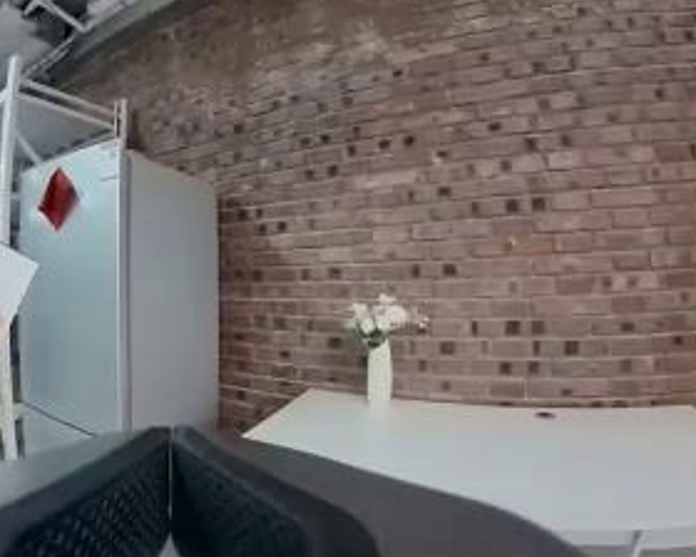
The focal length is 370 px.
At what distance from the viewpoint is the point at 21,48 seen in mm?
1543

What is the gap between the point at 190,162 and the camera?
152.1cm

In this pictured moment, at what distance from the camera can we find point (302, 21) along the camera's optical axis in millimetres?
1392

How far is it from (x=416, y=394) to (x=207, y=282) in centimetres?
81.2

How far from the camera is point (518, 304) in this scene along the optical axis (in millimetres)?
1230

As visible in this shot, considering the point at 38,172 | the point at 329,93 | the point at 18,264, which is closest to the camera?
the point at 18,264

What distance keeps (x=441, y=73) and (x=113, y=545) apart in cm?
146.8

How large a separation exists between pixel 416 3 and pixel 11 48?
240.8 centimetres

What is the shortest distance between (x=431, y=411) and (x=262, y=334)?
2.111 feet

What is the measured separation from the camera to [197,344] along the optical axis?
125.7 cm

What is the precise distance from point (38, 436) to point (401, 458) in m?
1.135

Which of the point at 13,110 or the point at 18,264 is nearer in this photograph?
the point at 18,264

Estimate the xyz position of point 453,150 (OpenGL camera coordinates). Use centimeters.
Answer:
(35.5, 39.8, -127.0)

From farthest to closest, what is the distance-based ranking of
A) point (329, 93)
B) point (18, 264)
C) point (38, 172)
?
point (329, 93) > point (38, 172) > point (18, 264)

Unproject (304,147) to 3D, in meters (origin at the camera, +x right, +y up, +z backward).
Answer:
(-0.140, 0.482, -1.388)

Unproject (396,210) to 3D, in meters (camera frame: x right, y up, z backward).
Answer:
(0.163, 0.221, -1.313)

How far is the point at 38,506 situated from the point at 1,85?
135.70 inches

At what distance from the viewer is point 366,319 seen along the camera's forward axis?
1.141 metres

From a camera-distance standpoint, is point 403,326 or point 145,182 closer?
point 145,182

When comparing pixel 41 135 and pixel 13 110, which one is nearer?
pixel 13 110

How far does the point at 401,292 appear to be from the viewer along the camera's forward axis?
1.310 metres

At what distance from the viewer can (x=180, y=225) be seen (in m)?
1.146

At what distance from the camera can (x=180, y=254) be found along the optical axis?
114.7 cm
